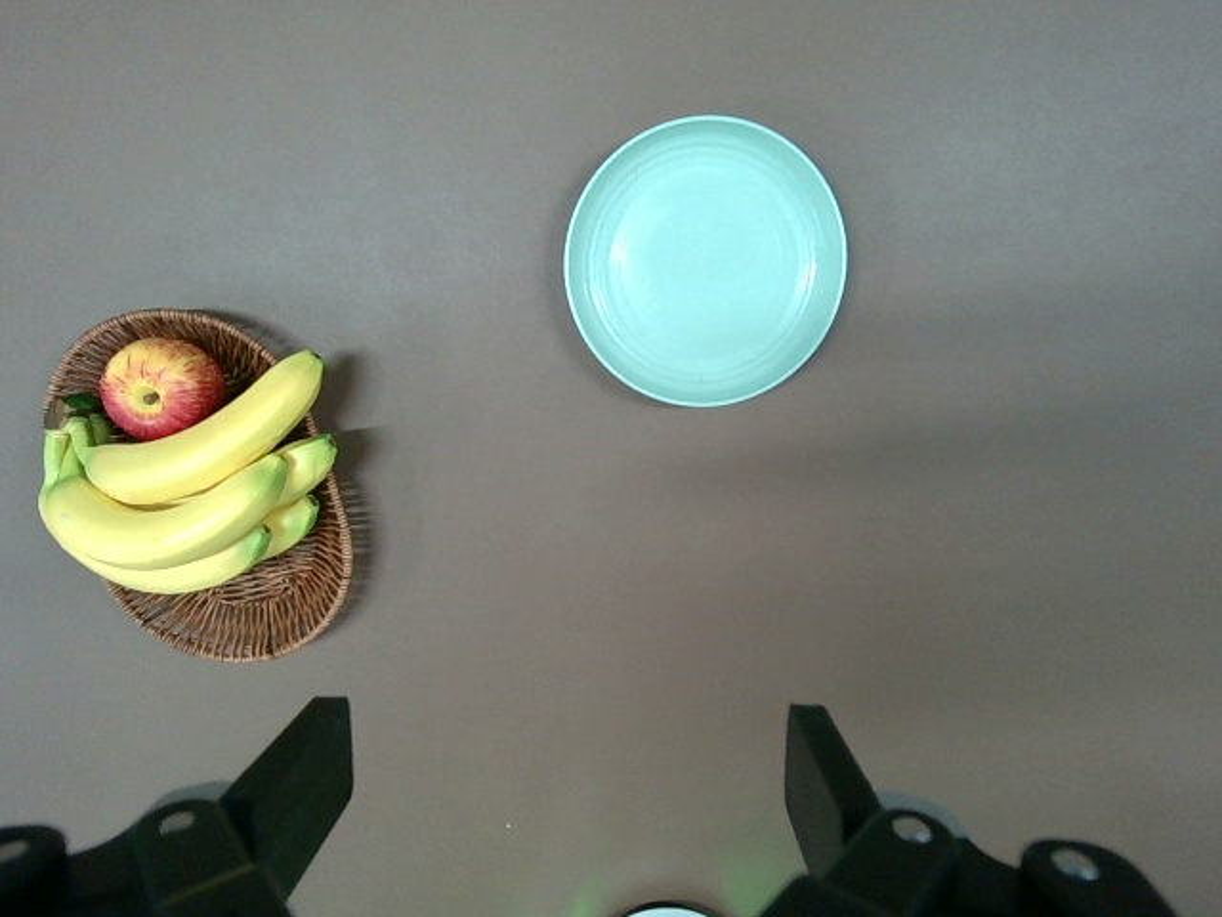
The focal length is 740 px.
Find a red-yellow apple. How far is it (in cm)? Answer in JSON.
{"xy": [159, 386], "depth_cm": 49.5}
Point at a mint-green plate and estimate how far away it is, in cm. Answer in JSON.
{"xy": [707, 253], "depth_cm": 53.6}
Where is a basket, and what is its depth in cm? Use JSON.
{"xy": [281, 602], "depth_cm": 59.4}
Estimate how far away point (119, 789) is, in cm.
65.1
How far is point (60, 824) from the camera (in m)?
0.660
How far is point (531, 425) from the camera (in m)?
0.570
